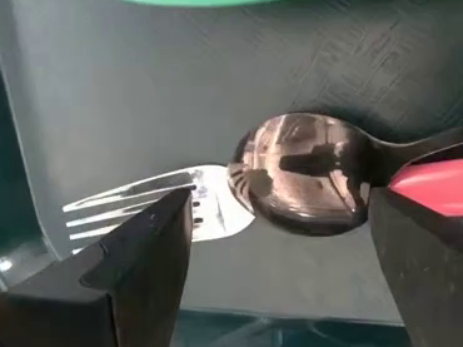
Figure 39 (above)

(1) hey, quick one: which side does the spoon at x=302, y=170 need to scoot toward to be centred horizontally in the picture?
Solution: Left.
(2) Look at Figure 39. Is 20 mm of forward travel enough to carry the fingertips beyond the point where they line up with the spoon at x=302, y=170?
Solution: Yes.
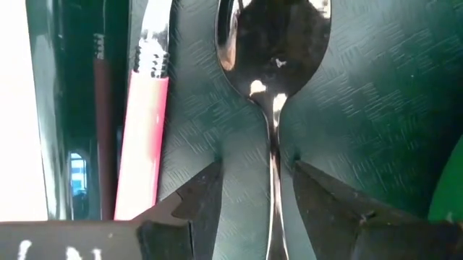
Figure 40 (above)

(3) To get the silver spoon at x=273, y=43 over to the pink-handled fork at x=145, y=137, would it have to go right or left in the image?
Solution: Left.
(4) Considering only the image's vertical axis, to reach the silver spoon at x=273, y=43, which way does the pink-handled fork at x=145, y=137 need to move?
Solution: Up.
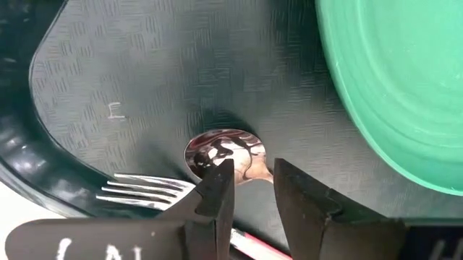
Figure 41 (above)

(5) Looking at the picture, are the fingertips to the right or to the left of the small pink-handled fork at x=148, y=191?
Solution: Right.
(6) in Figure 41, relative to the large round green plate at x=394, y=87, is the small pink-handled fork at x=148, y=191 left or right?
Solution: Left.
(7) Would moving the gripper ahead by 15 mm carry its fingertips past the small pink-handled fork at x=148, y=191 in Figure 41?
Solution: No.
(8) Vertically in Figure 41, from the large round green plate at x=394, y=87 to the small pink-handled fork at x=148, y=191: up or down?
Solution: Down.
